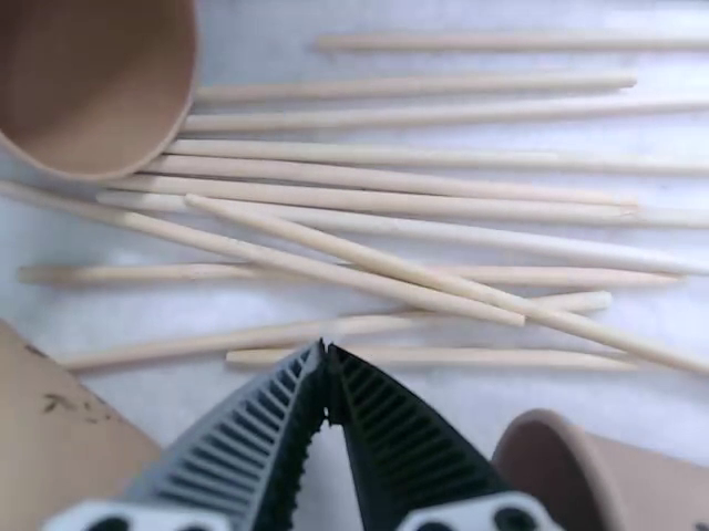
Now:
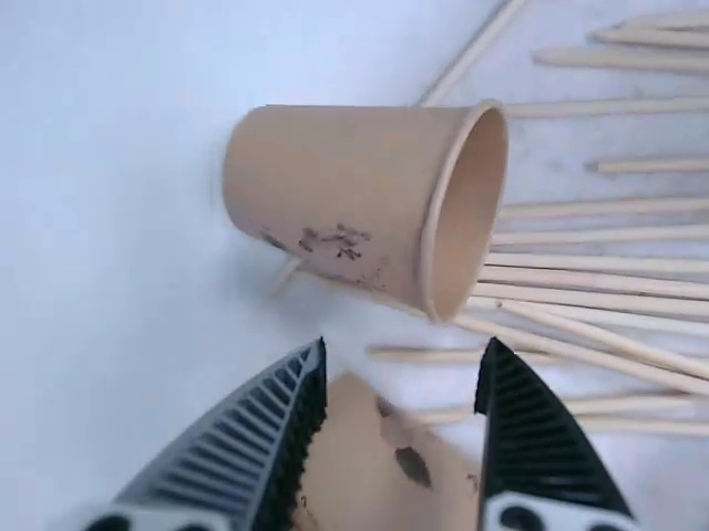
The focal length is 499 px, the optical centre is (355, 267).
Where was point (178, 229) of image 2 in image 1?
out of view
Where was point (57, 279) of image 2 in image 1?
out of view
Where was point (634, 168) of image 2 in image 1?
[356, 47]
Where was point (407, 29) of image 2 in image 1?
out of view
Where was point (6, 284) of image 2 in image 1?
out of view
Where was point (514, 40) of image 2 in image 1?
out of view
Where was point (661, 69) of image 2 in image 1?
out of view
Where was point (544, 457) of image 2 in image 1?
on the gripper
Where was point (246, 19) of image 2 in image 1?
out of view
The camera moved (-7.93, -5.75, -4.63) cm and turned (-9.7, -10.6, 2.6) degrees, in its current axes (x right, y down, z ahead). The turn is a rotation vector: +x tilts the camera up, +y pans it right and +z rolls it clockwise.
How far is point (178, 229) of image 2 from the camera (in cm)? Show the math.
Same point in image 1: out of view, so can't triangulate
Estimated depth ≈ 24.9 cm
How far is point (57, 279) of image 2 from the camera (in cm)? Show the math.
Same point in image 1: out of view, so can't triangulate
Estimated depth ≈ 27.2 cm
